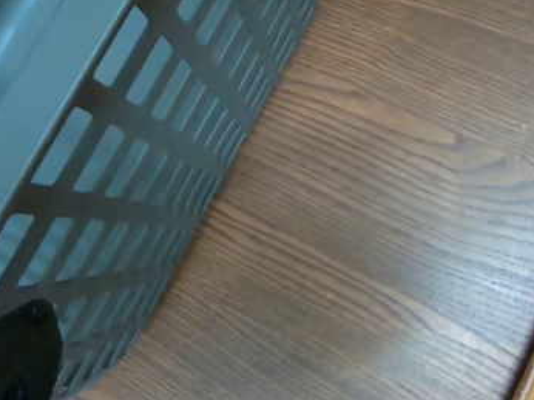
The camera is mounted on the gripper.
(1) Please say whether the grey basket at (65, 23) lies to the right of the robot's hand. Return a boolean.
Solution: False
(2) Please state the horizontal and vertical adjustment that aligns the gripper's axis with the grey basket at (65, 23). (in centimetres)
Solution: Left: 5.9 cm, up: 4.8 cm
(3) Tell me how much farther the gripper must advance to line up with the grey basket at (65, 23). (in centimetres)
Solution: About 4.8 cm
